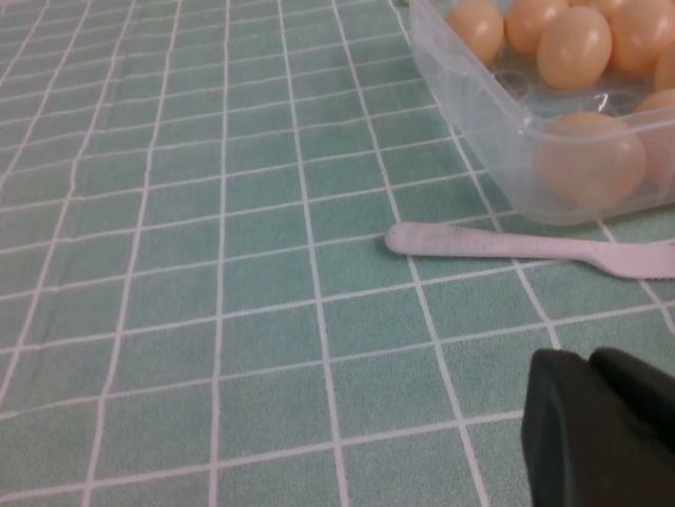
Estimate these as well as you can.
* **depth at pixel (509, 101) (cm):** 29.4
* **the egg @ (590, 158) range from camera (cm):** 28.2
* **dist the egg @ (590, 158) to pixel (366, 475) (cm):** 16.5
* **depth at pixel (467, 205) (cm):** 33.6
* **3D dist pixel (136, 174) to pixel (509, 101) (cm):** 22.7
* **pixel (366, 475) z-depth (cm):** 23.6
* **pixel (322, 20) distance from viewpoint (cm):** 51.5
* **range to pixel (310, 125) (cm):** 41.0
